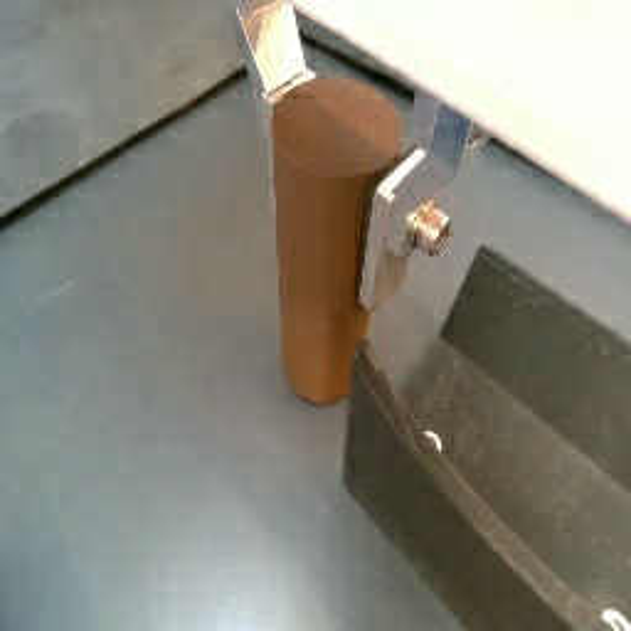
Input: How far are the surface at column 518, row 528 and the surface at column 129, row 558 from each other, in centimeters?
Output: 15.8 cm
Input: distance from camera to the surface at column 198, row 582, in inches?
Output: 6.0 in
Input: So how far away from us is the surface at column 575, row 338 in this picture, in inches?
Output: 6.6 in
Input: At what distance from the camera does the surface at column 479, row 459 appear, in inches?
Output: 6.6 in
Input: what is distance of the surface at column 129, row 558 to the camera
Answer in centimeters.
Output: 15.8 cm
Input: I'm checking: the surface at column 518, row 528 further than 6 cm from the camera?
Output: yes
